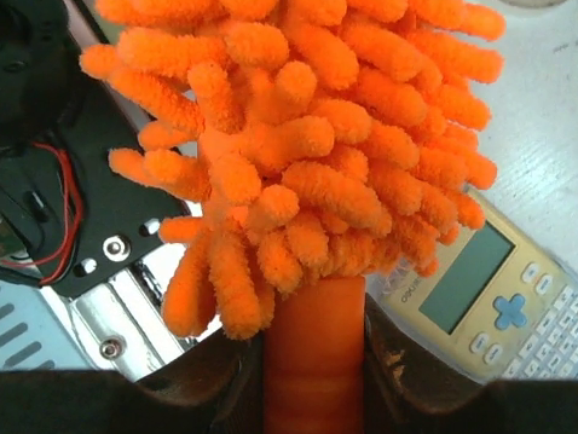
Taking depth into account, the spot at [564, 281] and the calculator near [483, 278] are 0.047 metres apart.
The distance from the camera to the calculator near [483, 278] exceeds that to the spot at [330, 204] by 0.154 metres.
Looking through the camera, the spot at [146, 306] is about 0.238 metres away.
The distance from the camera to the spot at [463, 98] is 0.106 metres.
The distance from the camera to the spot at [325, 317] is 0.102 metres.
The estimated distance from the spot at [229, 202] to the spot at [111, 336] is 0.171 metres.
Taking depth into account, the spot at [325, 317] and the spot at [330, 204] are 0.026 metres apart.
